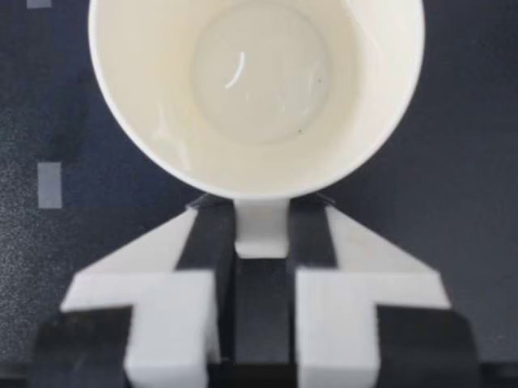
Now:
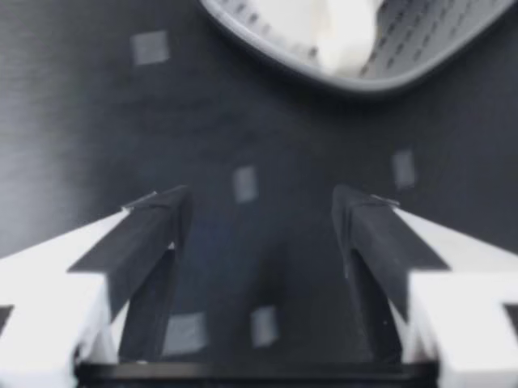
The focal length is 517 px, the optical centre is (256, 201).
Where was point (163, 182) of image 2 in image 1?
out of view
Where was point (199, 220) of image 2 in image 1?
out of view
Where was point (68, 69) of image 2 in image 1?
out of view
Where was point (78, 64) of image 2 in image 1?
out of view
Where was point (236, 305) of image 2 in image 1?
[15, 153]
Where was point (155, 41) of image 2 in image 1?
out of view
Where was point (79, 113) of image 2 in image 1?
out of view
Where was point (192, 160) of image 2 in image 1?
out of view
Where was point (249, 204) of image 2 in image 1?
[37, 14]
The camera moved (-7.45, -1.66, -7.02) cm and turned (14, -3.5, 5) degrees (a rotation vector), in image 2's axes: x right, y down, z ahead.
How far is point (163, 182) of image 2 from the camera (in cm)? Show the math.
Same point in image 1: out of view, so can't triangulate
Estimated depth: about 29.6 cm
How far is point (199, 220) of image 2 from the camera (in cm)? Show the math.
Same point in image 1: out of view, so can't triangulate
Estimated depth: about 29.3 cm
